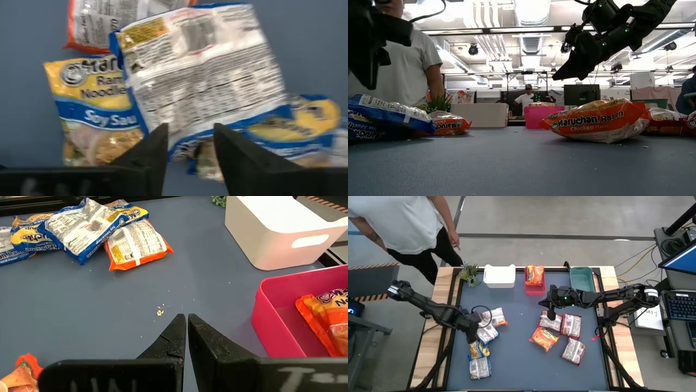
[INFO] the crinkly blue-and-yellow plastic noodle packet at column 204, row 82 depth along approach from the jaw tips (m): 0.038
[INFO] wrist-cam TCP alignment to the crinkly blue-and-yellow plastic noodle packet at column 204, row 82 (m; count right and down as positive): [+0.012, -0.021]
